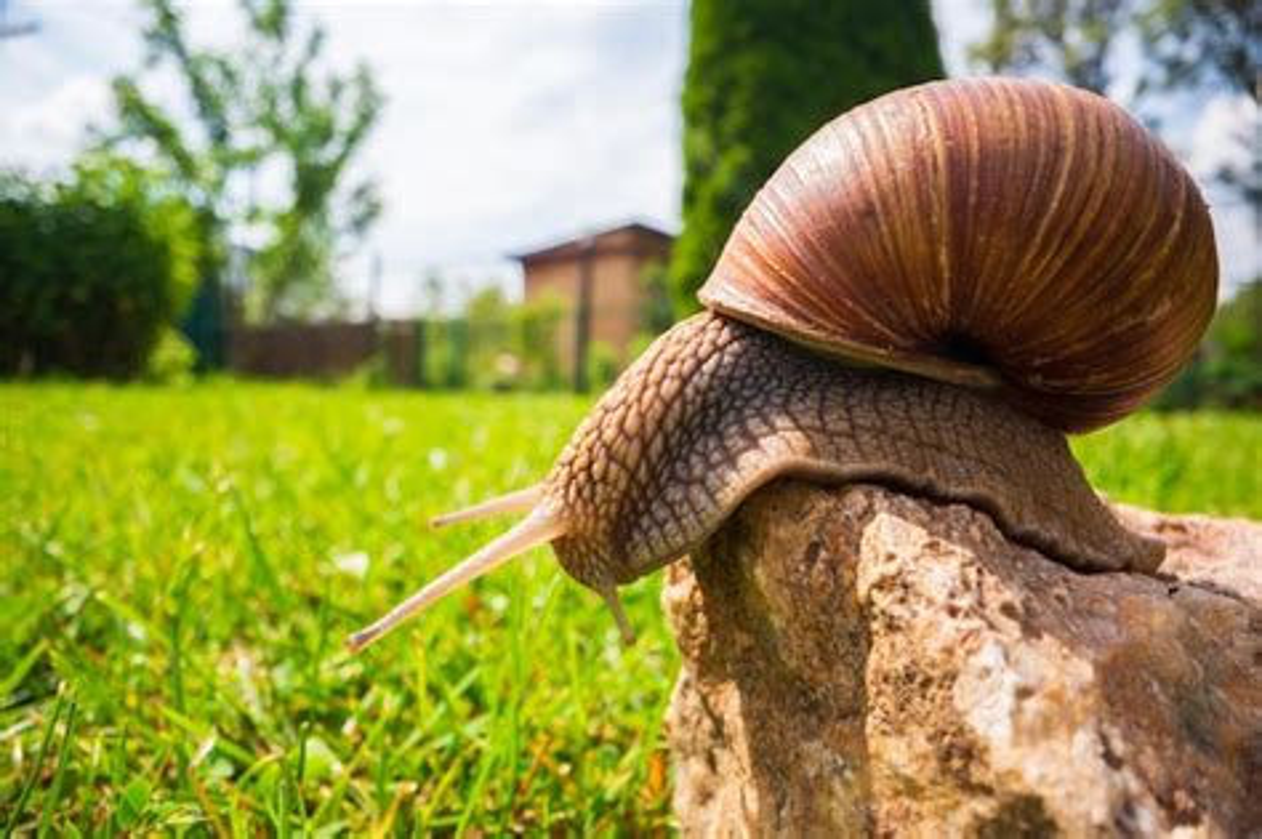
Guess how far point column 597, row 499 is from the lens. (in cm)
Its depth is about 12.2 centimeters.
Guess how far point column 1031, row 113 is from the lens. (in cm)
Its depth is about 11.9 centimeters.
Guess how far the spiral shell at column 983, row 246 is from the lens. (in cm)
Its depth is about 11.9 centimeters.
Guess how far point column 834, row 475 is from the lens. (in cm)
Its depth is about 11.9 centimeters.
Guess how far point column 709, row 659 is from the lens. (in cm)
Its depth is about 12.2 centimeters.
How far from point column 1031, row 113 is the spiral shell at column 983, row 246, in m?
Just about 0.012 meters.
